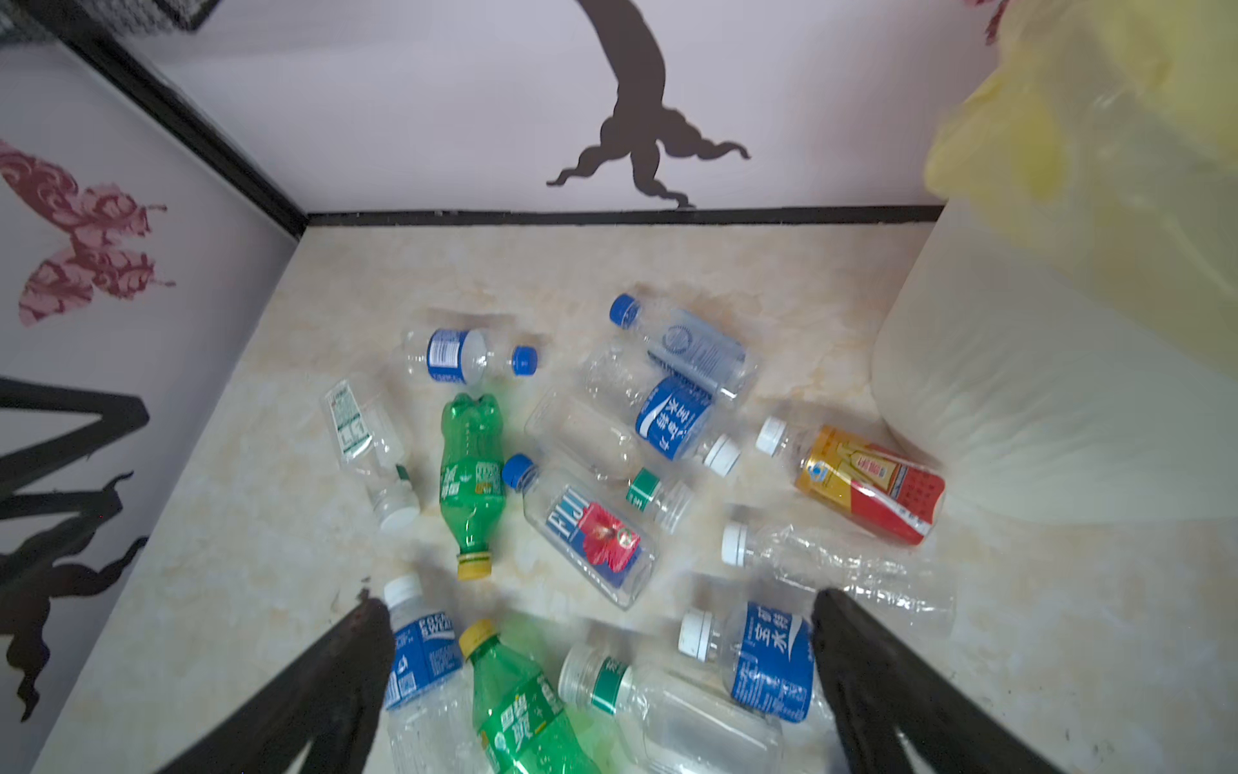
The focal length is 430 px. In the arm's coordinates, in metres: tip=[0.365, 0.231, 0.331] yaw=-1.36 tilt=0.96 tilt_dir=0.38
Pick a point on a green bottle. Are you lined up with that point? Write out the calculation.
Green bottle: at (522, 724)
Spot straight below the gripper: (684, 607)
Error right in the picture ≈ -0.121 m
Error up in the picture ≈ -0.068 m
Picture right, in the arm's axes = (cos(yaw), sin(yaw)) = (cos(-1.36), sin(-1.36)) = (0.209, -0.978)
Picture up, in the arm's axes = (-sin(yaw), cos(yaw)) = (0.978, 0.209)
Move = error right · picture right + error up · picture up = -0.121 · (0.209, -0.978) + (-0.068) · (0.978, 0.209) = (-0.092, 0.104) m
Target = tip + move = (0.365, 0.231) + (-0.092, 0.104) = (0.273, 0.335) m
Distance to move = √((-0.092)² + 0.104²) = 0.139 m
Lined up (within 0.02 m)? 0.139 ≥ 0.02, so no
